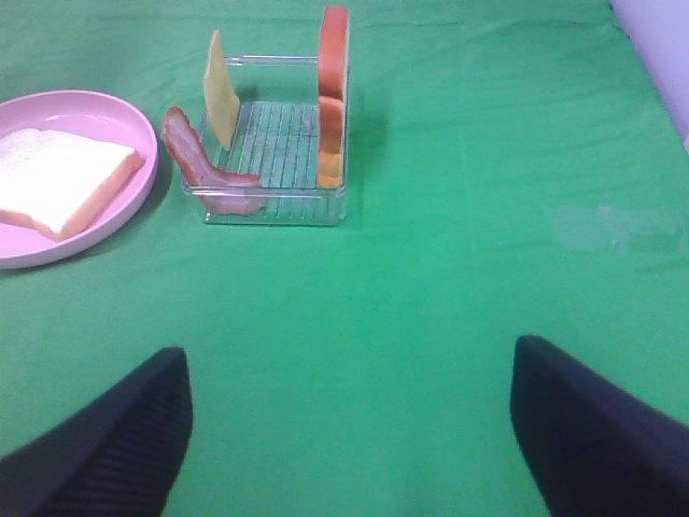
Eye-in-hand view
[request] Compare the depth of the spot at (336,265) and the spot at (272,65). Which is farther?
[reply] The spot at (272,65)
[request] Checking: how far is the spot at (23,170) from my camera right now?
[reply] 47.5 centimeters
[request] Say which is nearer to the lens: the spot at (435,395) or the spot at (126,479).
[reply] The spot at (126,479)
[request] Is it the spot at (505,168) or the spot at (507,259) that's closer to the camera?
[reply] The spot at (507,259)
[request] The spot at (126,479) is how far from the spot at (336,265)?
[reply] 35.7 centimeters
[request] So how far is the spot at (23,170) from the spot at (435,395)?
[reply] 39.6 centimeters
